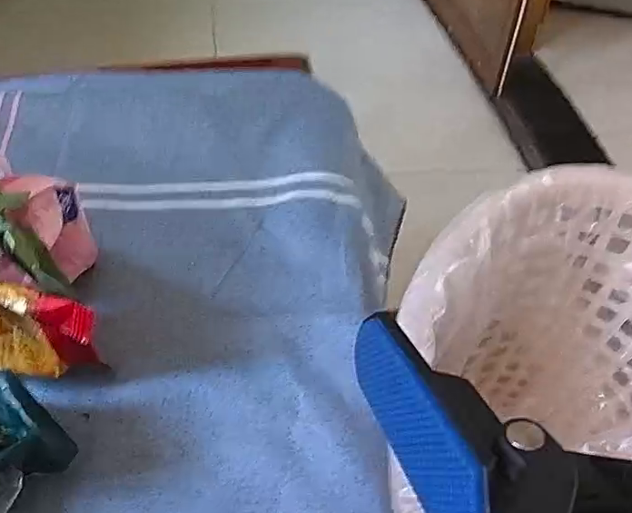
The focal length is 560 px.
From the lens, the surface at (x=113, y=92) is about three hundred sixty-three millimetres away.
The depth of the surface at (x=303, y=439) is two hundred thirty-five millimetres.
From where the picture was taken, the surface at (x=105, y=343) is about two hundred fifty-six millimetres away.
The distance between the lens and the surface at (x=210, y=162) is three hundred thirty-six millimetres.
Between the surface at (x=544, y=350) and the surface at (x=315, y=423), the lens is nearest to the surface at (x=315, y=423).
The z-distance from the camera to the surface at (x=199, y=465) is two hundred twenty-four millimetres.
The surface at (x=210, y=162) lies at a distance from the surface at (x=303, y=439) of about one hundred eighty-one millimetres.
